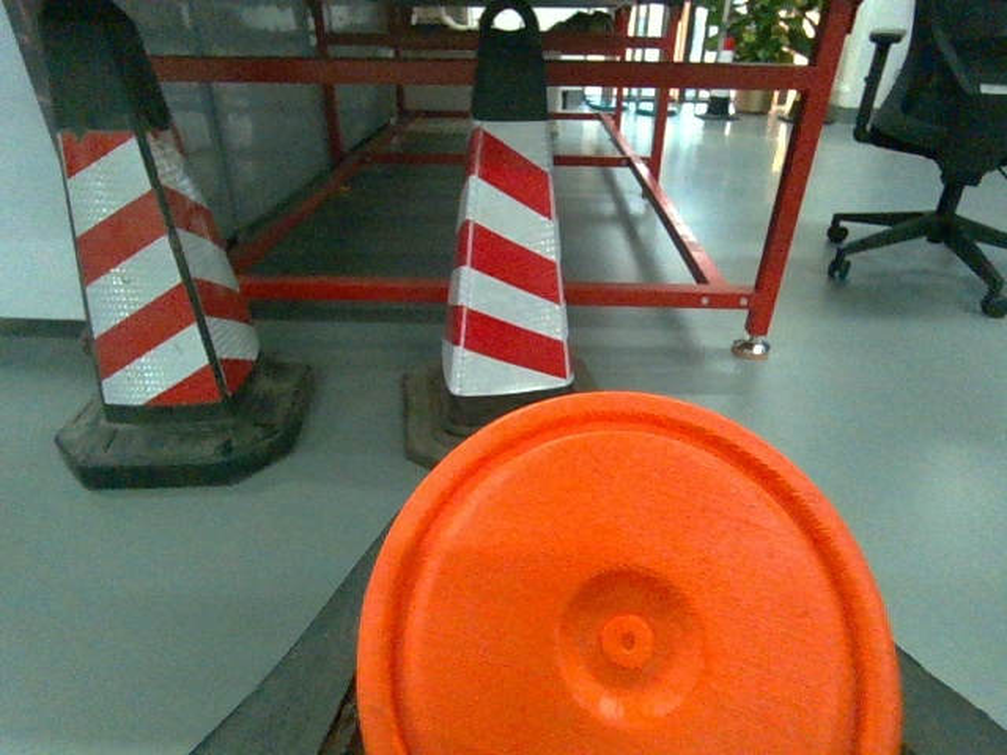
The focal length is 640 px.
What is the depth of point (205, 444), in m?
0.972
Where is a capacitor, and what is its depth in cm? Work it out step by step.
Position in the image: (630, 582)
Edges: (372, 573), (870, 573)
Apparent size = 870 - 372 = 498 px
Physical size ≈ 5.0 cm
Depth = focal length · physical size / apparent size = 640 · 5.0 / 498 = 6.4 cm
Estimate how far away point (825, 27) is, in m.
1.031
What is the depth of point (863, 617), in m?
0.061
